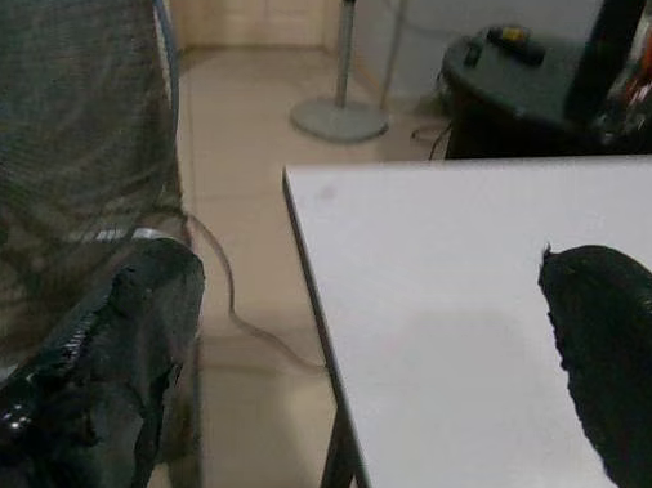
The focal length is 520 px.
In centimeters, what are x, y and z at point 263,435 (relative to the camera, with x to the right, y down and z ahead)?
(-10.7, 32.6, 89.2)

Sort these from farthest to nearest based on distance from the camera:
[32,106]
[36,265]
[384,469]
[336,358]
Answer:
[36,265] → [32,106] → [336,358] → [384,469]

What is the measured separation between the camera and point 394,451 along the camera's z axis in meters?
0.21

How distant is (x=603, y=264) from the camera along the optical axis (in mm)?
84

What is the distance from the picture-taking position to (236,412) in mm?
916

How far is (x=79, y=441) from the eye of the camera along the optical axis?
6.1 cm

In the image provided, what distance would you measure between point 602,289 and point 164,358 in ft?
0.23

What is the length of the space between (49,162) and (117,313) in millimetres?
374

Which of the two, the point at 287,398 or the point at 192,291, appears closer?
the point at 192,291

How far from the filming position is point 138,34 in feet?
1.25

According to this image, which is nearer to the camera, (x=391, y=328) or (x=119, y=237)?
(x=391, y=328)

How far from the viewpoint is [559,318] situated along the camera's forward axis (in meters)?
0.09

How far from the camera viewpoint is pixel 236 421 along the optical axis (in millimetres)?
905

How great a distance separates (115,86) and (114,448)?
377mm

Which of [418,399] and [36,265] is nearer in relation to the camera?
[418,399]

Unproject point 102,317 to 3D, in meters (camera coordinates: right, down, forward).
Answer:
(-0.030, 0.010, 0.070)

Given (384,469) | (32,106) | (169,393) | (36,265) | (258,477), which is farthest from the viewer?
(258,477)

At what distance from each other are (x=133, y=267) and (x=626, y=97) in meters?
1.43

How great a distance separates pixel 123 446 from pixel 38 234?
0.42 meters

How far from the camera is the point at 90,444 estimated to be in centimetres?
6.3

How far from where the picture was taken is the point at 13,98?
0.36 meters

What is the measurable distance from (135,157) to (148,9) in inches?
4.56

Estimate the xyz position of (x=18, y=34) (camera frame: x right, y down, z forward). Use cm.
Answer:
(-20.8, -14.2, 34.9)
